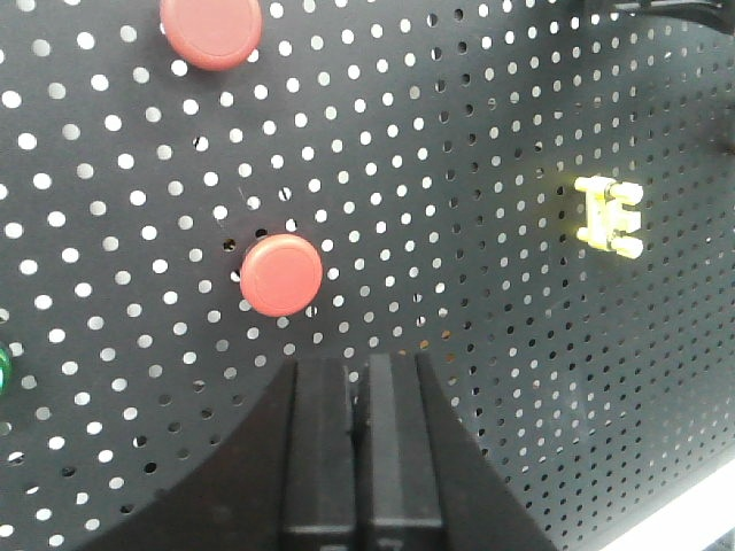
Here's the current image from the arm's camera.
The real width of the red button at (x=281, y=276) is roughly 1.5 in.
